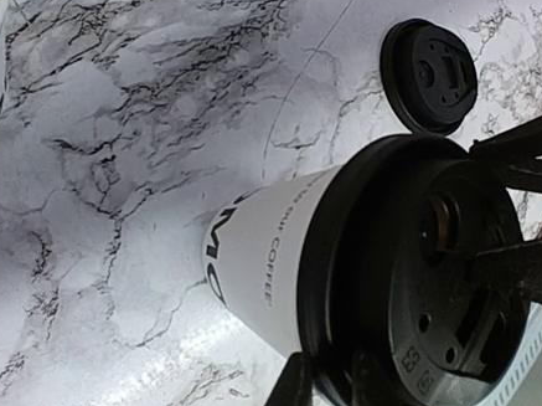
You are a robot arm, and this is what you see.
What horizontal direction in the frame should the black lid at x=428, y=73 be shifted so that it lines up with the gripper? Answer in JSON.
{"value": "left"}
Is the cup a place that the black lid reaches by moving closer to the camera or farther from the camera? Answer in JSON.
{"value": "closer"}
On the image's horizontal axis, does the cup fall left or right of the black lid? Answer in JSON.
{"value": "left"}
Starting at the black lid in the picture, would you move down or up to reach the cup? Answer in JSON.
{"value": "down"}
